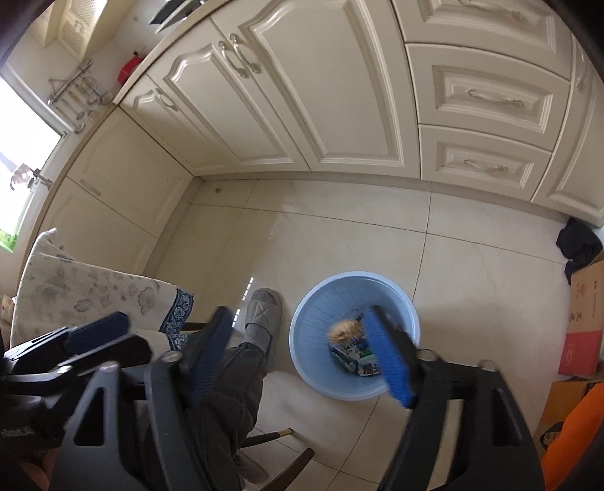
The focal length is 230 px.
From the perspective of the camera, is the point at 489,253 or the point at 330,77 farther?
the point at 489,253

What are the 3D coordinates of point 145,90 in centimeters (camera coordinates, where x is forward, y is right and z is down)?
(63.2, -60.9, -64.0)

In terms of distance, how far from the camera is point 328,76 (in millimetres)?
454

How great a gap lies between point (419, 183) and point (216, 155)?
88.2 centimetres

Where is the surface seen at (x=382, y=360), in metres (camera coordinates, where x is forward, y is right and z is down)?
(0.092, 0.039, 0.051)

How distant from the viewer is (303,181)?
0.95m

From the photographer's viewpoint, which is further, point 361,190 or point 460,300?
point 361,190

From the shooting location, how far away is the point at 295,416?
0.59 meters

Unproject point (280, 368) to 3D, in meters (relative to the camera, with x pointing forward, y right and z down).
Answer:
(0.680, -0.050, 0.386)

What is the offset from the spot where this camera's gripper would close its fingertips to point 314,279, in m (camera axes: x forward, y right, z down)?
(0.634, 0.060, 0.067)

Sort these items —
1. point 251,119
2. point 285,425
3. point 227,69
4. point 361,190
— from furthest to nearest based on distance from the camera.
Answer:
point 361,190
point 251,119
point 285,425
point 227,69

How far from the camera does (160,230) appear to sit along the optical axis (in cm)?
116.5

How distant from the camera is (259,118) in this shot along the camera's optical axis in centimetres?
68.2

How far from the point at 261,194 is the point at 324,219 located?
34.9 cm

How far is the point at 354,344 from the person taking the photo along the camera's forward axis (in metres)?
0.56

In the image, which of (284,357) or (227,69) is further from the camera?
(284,357)

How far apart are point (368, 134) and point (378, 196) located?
251 millimetres

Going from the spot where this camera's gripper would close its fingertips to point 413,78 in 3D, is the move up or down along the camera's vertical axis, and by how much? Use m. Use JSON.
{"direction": "up", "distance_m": 0.412}

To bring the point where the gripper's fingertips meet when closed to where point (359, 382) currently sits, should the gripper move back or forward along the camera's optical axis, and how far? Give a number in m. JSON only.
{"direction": "forward", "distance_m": 0.339}

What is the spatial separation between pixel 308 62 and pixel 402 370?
0.61 m

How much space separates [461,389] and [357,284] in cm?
42.6

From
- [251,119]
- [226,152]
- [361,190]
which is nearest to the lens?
[251,119]

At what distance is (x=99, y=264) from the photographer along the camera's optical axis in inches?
34.15

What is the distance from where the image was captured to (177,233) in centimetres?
121.4

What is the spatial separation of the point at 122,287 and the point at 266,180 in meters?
0.87

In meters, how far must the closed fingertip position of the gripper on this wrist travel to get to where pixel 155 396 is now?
0.09

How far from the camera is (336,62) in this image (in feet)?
1.33
